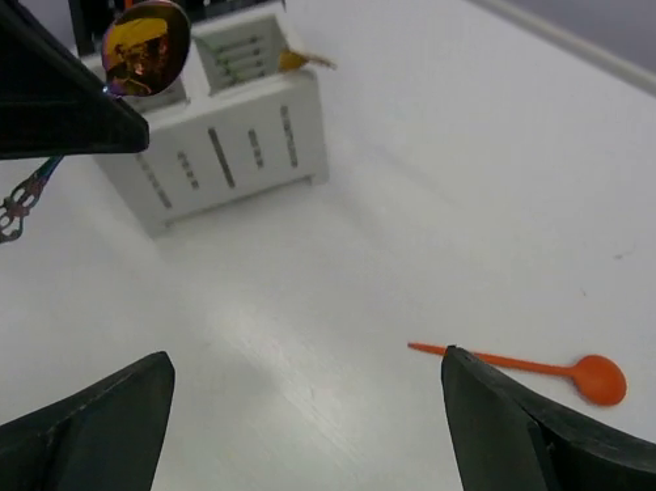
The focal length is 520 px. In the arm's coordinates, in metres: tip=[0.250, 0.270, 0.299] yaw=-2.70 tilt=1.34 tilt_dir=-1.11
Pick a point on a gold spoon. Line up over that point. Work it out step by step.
Gold spoon: at (145, 43)
Going straight down, the gripper lands at: (345, 481)
Gap right in the image ≈ -0.073 m
Gap up in the image ≈ 0.152 m
Image right, in the arm's axes = (cos(yaw), sin(yaw)) = (cos(-2.70), sin(-2.70)) = (-0.904, -0.427)
Image up, in the arm's axes = (-sin(yaw), cos(yaw)) = (0.427, -0.904)
Move = gap right × image right + gap up × image up = -0.073 × (-0.904, -0.427) + 0.152 × (0.427, -0.904) = (0.131, -0.106) m
Goal = tip + move = (0.250, 0.270) + (0.131, -0.106) = (0.381, 0.164) m
Distance to move = √(0.131² + (-0.106)²) = 0.169 m
Lined up to begin with (within 0.02 m)? 0.169 ≥ 0.02, so no
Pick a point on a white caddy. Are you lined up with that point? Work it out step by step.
White caddy: at (231, 140)
Going straight down, the gripper lands at: (345, 481)
Gap right in the image ≈ -0.084 m
Gap up in the image ≈ 0.257 m
Image right, in the arm's axes = (cos(yaw), sin(yaw)) = (cos(-2.70), sin(-2.70)) = (-0.904, -0.427)
Image up, in the arm's axes = (-sin(yaw), cos(yaw)) = (0.427, -0.904)
Move = gap right × image right + gap up × image up = -0.084 × (-0.904, -0.427) + 0.257 × (0.427, -0.904) = (0.186, -0.196) m
Goal = tip + move = (0.250, 0.270) + (0.186, -0.196) = (0.436, 0.074) m
Distance to move = √(0.186² + (-0.196)²) = 0.270 m
Lined up (within 0.02 m)? 0.270 ≥ 0.02, so no
